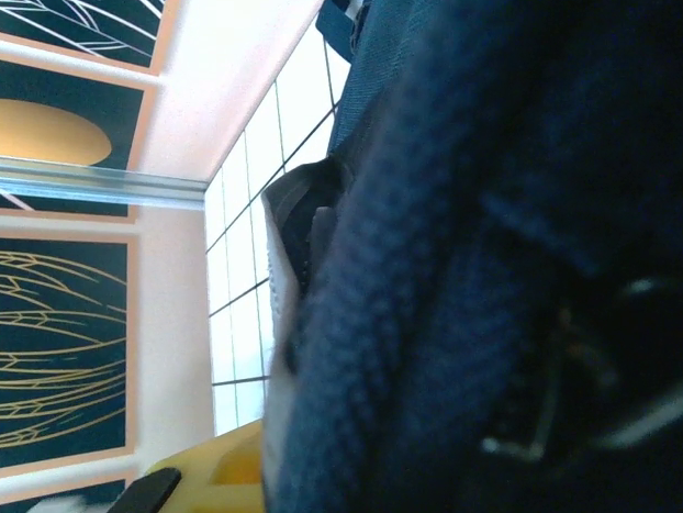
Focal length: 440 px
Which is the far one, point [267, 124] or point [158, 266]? point [158, 266]
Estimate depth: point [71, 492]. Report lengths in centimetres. 56.9 cm
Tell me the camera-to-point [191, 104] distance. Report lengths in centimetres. 53.6 cm
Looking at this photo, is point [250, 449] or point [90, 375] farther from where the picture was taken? point [90, 375]
